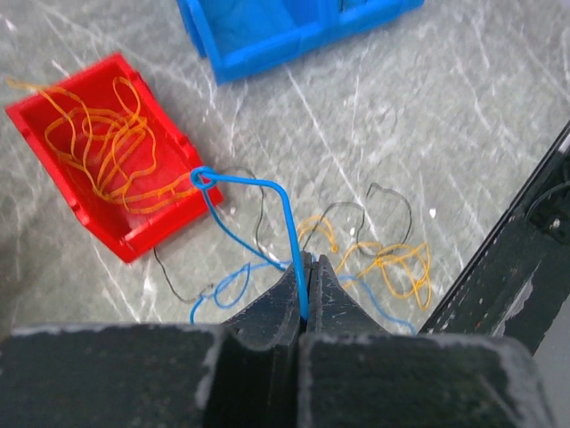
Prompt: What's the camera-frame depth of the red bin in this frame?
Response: The depth at the red bin is 13.7 in.

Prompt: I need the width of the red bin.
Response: A gripper closing on the red bin needs an opening of about 4.7 in.

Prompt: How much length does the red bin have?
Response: At its longest, the red bin measures roughly 7.2 in.

